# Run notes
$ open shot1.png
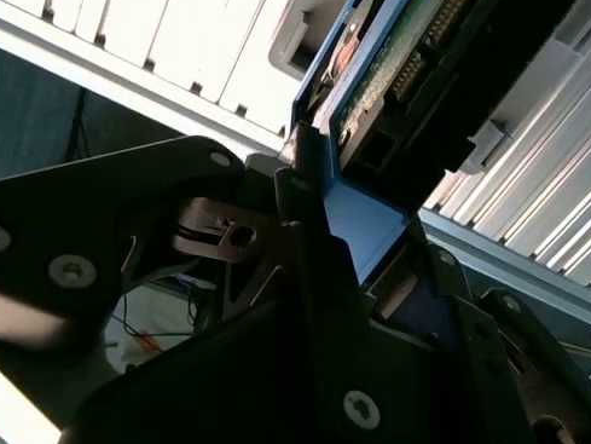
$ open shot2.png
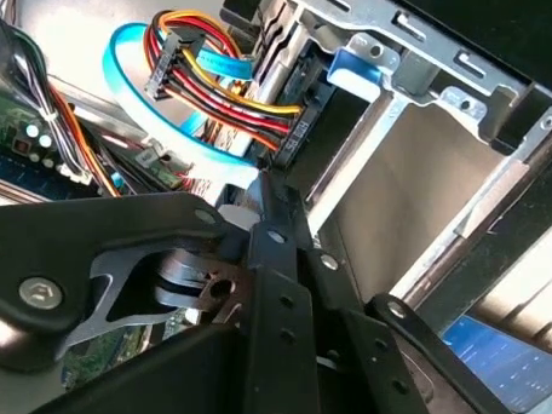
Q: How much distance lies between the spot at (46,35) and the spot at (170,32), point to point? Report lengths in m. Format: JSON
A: {"result_m": 0.18}
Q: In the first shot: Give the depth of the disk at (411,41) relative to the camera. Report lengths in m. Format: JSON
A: {"result_m": 0.11}
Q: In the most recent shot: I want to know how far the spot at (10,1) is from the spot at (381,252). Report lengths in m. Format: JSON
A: {"result_m": 0.26}
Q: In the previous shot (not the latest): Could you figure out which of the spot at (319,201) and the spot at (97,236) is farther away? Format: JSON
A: {"result": "spot at (319,201)"}
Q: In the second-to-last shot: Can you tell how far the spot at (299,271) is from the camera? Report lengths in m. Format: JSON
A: {"result_m": 0.09}
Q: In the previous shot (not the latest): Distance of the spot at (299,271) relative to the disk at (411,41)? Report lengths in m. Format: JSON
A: {"result_m": 0.07}
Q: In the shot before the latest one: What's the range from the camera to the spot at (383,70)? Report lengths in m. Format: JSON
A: {"result_m": 0.13}
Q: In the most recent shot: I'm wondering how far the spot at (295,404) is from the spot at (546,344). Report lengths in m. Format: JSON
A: {"result_m": 0.46}
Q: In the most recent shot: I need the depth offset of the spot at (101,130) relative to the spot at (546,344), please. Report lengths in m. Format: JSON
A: {"result_m": -0.13}
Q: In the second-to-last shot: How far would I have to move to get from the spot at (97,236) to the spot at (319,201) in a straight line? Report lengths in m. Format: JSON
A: {"result_m": 0.05}
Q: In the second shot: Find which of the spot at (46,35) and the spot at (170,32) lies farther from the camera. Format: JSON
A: {"result": "spot at (46,35)"}
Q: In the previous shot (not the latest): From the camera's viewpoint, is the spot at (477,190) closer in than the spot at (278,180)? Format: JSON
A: {"result": false}
